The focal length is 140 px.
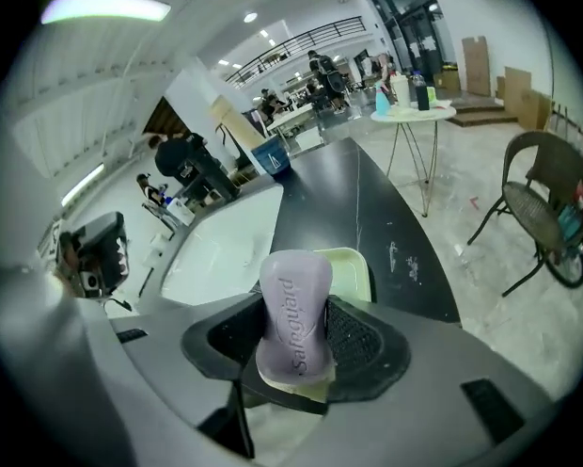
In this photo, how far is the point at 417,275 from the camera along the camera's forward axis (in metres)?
0.09

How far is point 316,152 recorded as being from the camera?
0.34 metres

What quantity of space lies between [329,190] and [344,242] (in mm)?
104

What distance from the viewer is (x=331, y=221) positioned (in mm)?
178

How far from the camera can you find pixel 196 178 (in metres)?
0.34

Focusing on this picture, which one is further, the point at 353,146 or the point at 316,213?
the point at 353,146

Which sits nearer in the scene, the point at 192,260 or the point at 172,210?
the point at 192,260

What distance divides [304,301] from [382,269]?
8.0 centimetres

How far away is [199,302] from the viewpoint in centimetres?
20.9

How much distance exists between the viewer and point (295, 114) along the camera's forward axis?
163.9 centimetres

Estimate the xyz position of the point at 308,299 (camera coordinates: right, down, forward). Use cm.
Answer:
(1.1, 4.2, 8.5)

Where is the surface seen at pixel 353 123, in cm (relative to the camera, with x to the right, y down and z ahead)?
(99.7, -177.7, 182.8)

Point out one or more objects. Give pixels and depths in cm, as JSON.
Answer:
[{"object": "pale green soap dish", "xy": [354, 273], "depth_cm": 11.6}]

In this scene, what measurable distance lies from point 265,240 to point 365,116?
2674 millimetres

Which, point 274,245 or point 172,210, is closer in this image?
point 274,245

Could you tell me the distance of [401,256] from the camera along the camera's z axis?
110mm

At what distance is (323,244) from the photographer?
163mm

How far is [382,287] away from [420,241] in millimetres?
59
